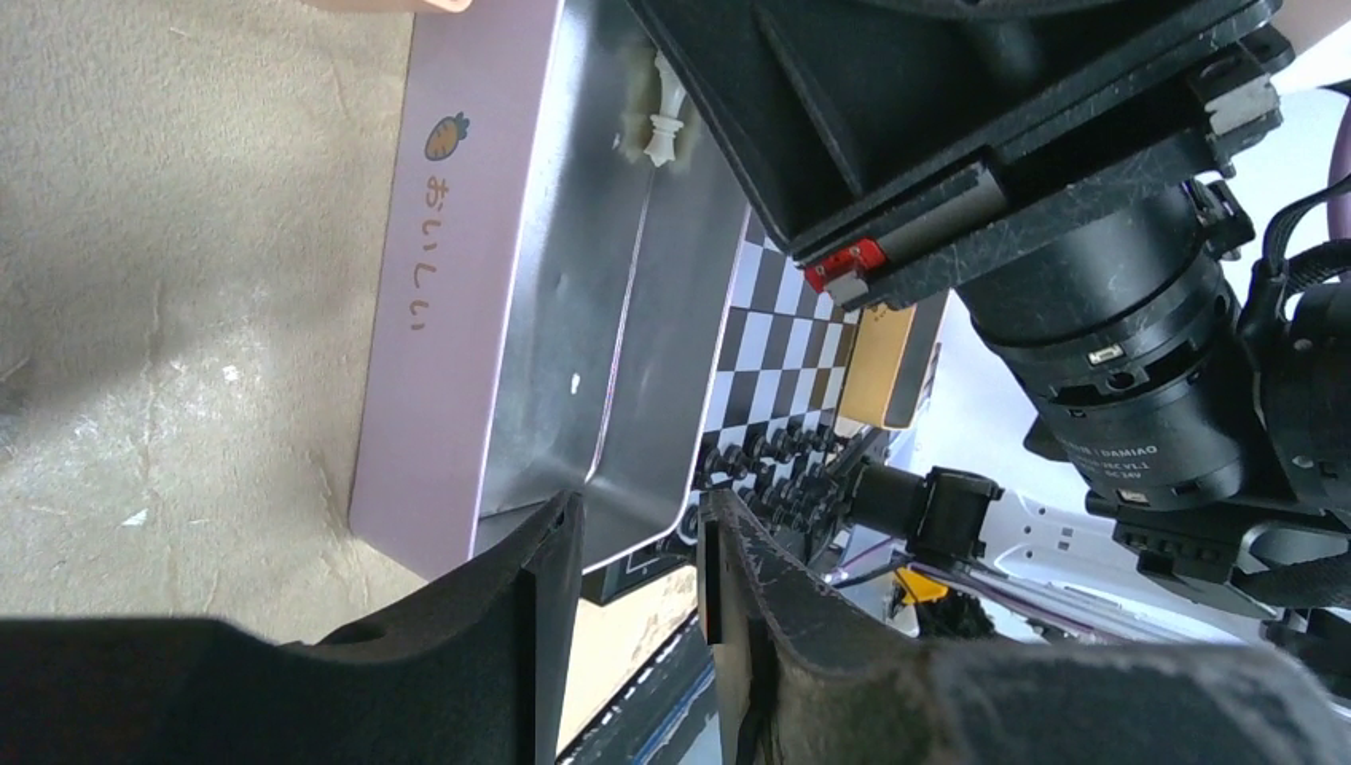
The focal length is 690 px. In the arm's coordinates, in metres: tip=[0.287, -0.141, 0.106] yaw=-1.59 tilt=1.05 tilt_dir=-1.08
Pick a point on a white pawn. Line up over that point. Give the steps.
White pawn: at (668, 126)
Going straight down, the gripper lands at: (461, 435)
Offset right in the image ≈ 0.131 m
Offset up in the image ≈ 0.073 m
Image right, in the arm's axes = (cos(yaw), sin(yaw)) = (cos(-1.59), sin(-1.59)) = (-0.019, -1.000)
Image up, in the arm's axes = (-sin(yaw), cos(yaw)) = (1.000, -0.019)
Move = offset right × image right + offset up × image up = 0.131 × (-0.019, -1.000) + 0.073 × (1.000, -0.019) = (0.071, -0.132) m
New position = tip + move = (0.287, -0.141) + (0.071, -0.132) = (0.358, -0.273) m
Distance to move = √(0.071² + (-0.132)²) = 0.150 m
Lined up to begin with (within 0.02 m)? 0.150 ≥ 0.02, so no
